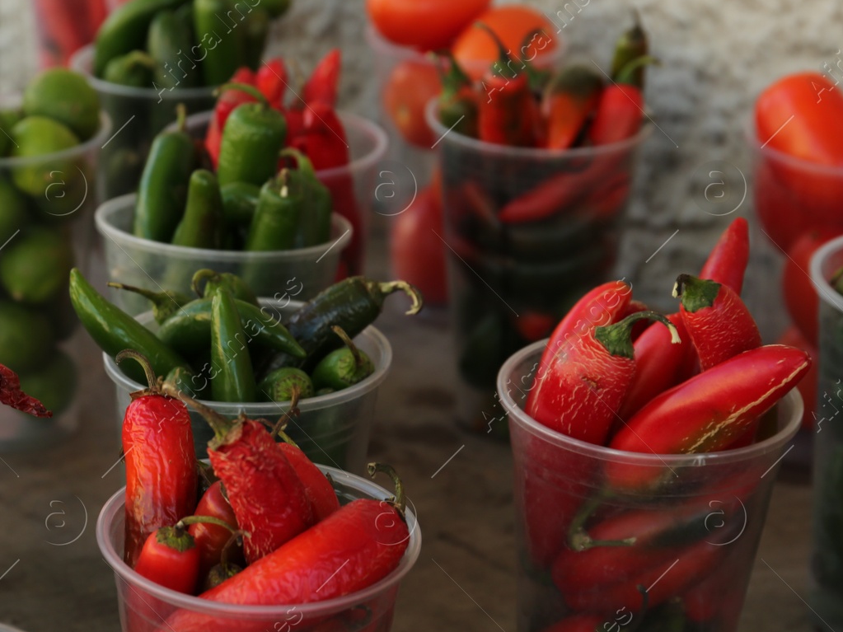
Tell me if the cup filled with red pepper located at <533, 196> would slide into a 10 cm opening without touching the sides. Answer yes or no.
yes
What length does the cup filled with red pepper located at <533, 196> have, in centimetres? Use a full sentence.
The real-world length of the cup filled with red pepper located at <533, 196> comes to approximately 17.5 cm.
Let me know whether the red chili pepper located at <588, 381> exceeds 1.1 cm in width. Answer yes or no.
yes
